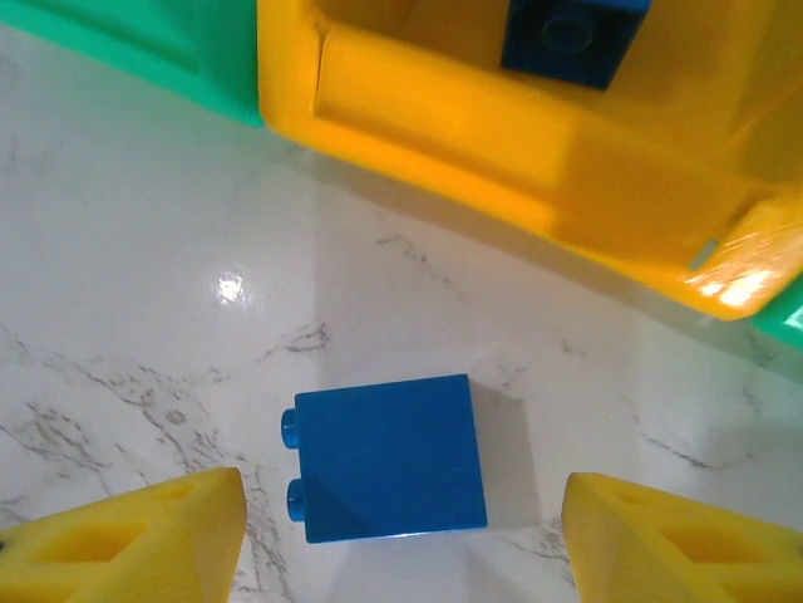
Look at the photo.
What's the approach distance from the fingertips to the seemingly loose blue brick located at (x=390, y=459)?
1.1 centimeters
